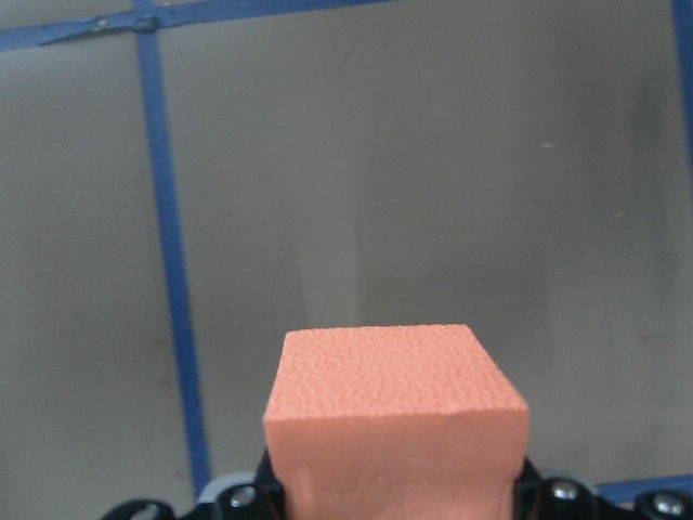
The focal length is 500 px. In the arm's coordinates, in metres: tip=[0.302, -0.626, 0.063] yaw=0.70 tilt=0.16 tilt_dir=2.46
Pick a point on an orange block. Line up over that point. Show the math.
Orange block: at (395, 423)
Where the gripper would land: (385, 441)
Gap right in the image ~ 0.001 m
Gap up in the image ~ 0.016 m
Image right, in the arm's axes = (cos(yaw), sin(yaw)) = (cos(0.70), sin(0.70)) = (0.765, 0.644)
Image up, in the arm's axes = (-sin(yaw), cos(yaw)) = (-0.644, 0.765)
Move = gap right * image right + gap up * image up = 0.001 * (0.765, 0.644) + 0.016 * (-0.644, 0.765) = (-0.010, 0.013) m
Target = tip + move = (0.302, -0.626) + (-0.010, 0.013) = (0.292, -0.613) m
Length of the move = sqrt((-0.010)**2 + 0.013**2) = 0.016 m
Lined up already (within 0.02 m)? 0.016 < 0.02, so yes
